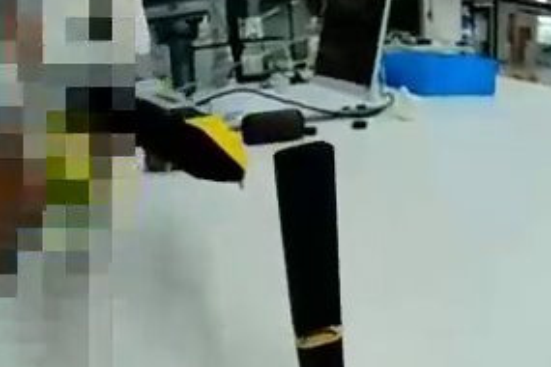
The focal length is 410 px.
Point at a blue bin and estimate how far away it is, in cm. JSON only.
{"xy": [437, 70], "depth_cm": 81.9}
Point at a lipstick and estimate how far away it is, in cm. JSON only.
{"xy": [312, 284], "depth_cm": 11.5}
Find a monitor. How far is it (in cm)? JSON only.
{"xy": [352, 24], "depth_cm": 70.6}
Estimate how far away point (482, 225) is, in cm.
29.1
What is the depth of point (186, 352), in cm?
18.3
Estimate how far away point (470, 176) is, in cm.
38.5
